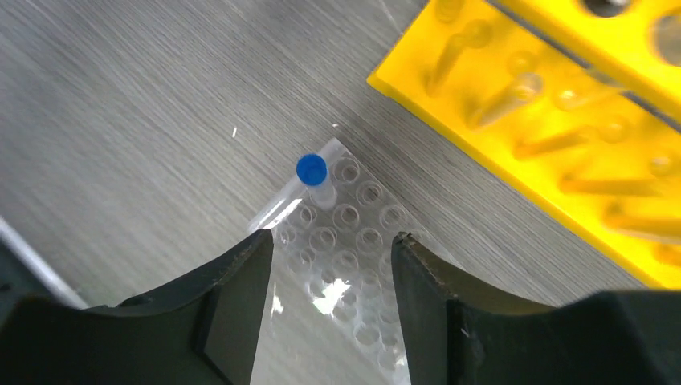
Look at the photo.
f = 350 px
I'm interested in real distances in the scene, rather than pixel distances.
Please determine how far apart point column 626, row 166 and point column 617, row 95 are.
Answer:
Just about 4.1 cm.
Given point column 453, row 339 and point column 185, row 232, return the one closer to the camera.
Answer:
That would be point column 453, row 339.
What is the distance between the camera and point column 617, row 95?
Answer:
Around 19.5 cm.
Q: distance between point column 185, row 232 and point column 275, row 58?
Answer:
It's about 13.6 cm.
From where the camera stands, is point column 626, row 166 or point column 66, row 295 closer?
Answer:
Should be point column 626, row 166.
